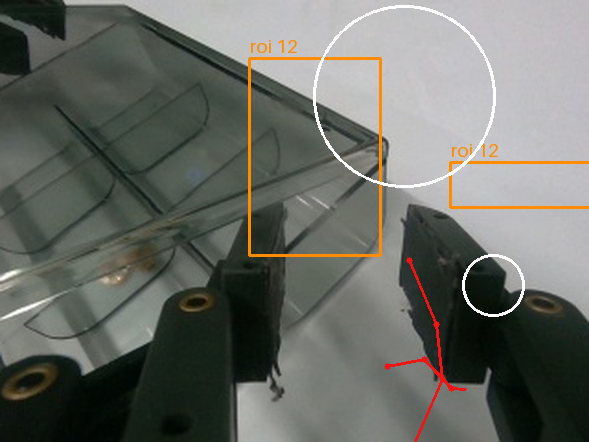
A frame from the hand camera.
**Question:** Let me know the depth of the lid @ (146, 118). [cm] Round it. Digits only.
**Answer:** 24

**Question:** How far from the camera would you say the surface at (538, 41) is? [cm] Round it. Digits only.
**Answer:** 22

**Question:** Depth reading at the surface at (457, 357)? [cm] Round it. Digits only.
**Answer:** 8

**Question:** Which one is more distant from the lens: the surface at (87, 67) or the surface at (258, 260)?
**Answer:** surface at (87, 67)

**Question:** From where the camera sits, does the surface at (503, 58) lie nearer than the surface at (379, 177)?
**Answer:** No

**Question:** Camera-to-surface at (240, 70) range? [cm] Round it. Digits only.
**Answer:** 17

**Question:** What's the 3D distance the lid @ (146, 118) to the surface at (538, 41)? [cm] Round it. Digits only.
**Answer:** 23

